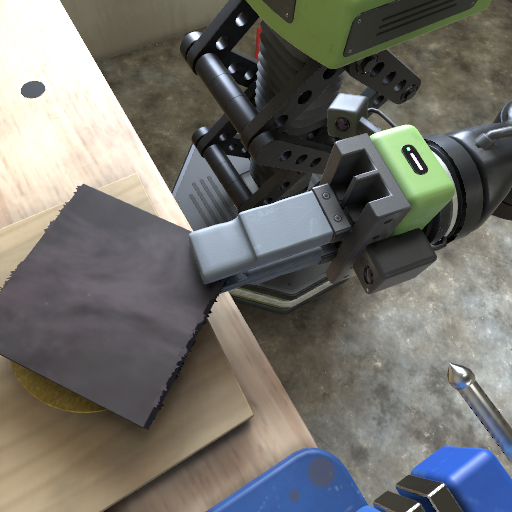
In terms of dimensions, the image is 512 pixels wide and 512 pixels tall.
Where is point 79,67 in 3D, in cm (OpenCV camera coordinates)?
(-14.6, -15.6, 33.0)

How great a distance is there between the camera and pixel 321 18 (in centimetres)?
38.9

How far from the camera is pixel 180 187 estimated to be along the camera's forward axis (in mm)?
1031

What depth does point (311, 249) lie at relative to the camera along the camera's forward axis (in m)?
0.24

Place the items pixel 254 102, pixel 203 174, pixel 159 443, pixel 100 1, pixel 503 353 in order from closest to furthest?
pixel 159 443
pixel 254 102
pixel 203 174
pixel 503 353
pixel 100 1

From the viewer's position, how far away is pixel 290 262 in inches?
9.23

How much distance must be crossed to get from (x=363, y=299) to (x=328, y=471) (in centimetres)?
103.1

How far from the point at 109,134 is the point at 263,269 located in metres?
0.17

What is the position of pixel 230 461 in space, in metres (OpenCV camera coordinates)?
(-0.014, 0.114, 0.219)

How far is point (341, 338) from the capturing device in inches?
45.09

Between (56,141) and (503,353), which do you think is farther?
(503,353)

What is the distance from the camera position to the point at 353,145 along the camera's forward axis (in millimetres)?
205

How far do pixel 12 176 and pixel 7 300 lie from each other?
0.12 metres

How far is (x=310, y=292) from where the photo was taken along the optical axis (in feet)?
3.34

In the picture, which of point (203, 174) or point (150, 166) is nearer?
point (150, 166)

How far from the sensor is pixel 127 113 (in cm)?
142.9

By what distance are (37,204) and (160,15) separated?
151.3cm

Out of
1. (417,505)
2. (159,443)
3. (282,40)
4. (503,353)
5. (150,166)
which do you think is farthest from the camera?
(503,353)

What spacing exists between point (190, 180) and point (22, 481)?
903 millimetres

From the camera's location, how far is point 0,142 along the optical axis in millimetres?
295

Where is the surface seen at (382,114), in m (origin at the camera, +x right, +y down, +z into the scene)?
(0.094, -0.105, 0.295)

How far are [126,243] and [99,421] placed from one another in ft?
0.31

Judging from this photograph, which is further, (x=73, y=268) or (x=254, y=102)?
(x=254, y=102)
